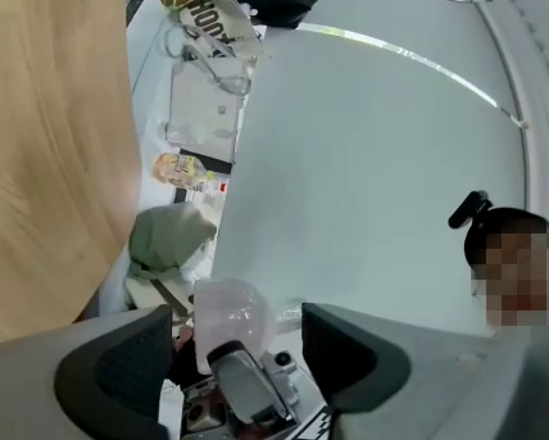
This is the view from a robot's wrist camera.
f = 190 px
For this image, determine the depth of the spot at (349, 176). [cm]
It's 75.0 centimeters away.

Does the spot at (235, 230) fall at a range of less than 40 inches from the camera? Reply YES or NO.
YES

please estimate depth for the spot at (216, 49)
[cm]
Approximately 53.4 centimeters.

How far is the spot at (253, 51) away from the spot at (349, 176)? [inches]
approx 25.1 inches

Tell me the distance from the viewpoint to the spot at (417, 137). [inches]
30.3 inches.

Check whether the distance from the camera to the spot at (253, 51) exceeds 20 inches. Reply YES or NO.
YES

